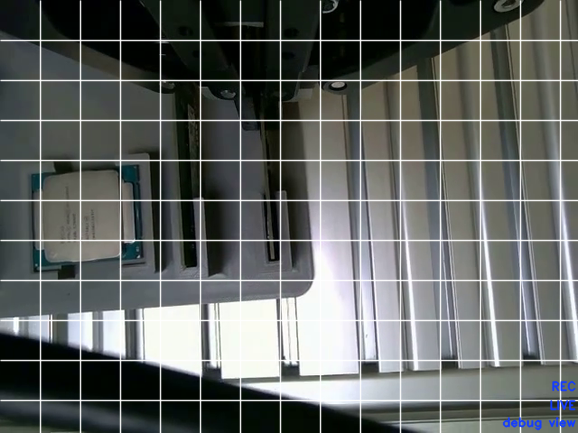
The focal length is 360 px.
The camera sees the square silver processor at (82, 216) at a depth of 16.4cm.
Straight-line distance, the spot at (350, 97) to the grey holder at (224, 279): 11.3cm.
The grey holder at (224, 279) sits 17.5cm from the camera.
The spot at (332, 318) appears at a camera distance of 17.9cm.
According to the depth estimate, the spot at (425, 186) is 18.2cm from the camera.
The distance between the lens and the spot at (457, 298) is 17.9cm.
